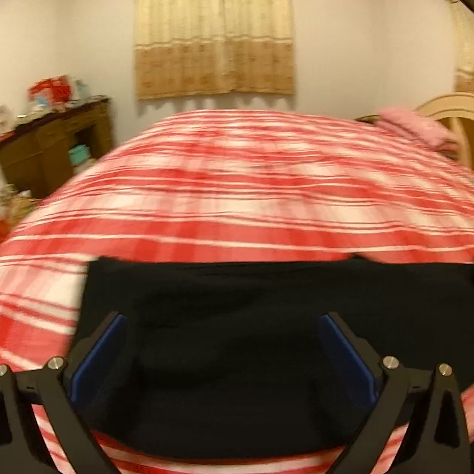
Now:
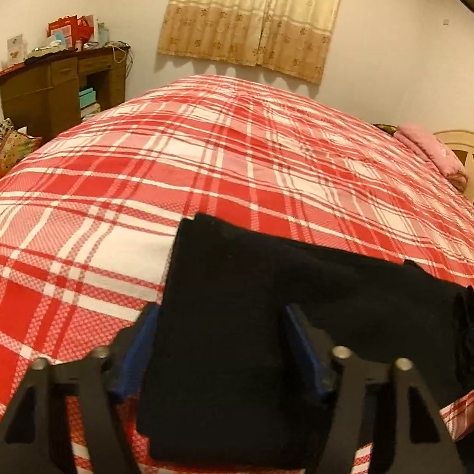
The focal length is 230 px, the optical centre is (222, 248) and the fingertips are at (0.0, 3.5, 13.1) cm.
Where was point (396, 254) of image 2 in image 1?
[340, 249]
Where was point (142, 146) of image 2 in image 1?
[93, 206]
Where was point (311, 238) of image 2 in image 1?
[228, 256]
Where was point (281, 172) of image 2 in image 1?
[216, 199]
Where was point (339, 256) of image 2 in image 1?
[232, 269]
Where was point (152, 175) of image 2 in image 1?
[95, 230]
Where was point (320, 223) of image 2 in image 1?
[244, 239]
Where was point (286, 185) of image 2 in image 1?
[217, 210]
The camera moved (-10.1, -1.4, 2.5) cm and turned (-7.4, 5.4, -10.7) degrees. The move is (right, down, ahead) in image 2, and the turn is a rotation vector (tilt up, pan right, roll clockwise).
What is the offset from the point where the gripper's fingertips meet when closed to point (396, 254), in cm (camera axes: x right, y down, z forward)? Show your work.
Match in image 1: (340, 249)
Lens distortion: too large to triangulate
Depth by eye ≈ 23.2 cm
Right of the camera ≈ 22.3 cm
Down from the camera ≈ 0.8 cm
Offset = (right, down, depth) - fingertips = (22.3, 0.8, 23.2) - (0.0, 3.5, 13.1) = (22.3, -2.7, 10.1) cm
Between the fingers? no
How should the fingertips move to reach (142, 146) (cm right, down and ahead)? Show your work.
Match in image 1: (93, 206)
Lens distortion: too large to triangulate
Depth by eye ≈ 23.6 cm
Right of the camera ≈ -9.3 cm
Down from the camera ≈ -11.8 cm
Offset = (right, down, depth) - fingertips = (-9.3, -11.8, 23.6) - (0.0, 3.5, 13.1) = (-9.3, -15.3, 10.5) cm
Between the fingers? no
